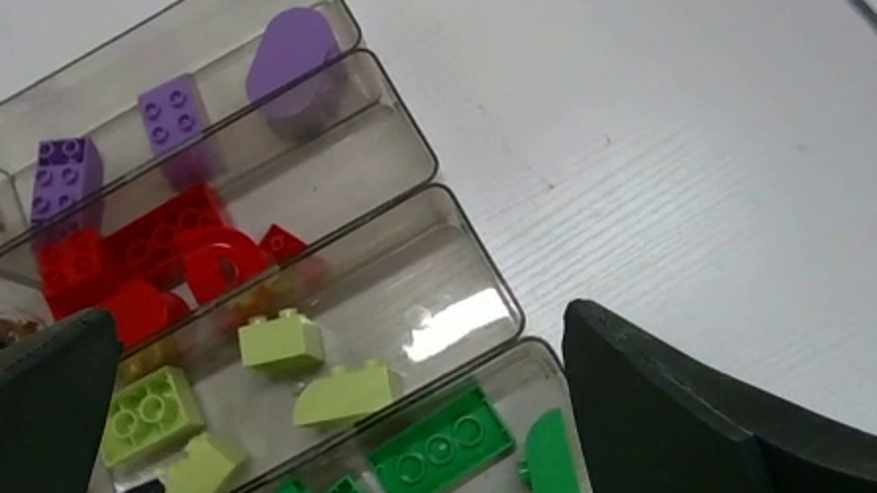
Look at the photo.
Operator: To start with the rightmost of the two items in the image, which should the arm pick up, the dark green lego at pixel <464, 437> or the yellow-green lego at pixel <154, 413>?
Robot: the dark green lego
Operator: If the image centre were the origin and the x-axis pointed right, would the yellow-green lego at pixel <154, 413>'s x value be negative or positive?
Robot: negative
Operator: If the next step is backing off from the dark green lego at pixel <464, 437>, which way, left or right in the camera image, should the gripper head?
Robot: left
